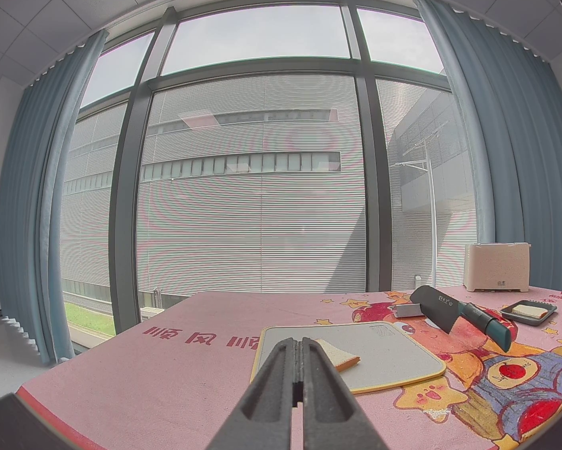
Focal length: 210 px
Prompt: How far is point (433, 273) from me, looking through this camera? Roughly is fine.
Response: About 94 centimeters from the camera.

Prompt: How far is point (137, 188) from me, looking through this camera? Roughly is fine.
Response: About 120 centimeters from the camera.

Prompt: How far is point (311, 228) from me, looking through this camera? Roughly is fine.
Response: About 107 centimeters from the camera.

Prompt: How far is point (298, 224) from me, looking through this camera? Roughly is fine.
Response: About 107 centimeters from the camera.

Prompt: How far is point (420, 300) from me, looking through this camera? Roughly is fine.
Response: About 40 centimeters from the camera.

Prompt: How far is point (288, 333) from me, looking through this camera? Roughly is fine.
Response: About 35 centimeters from the camera.

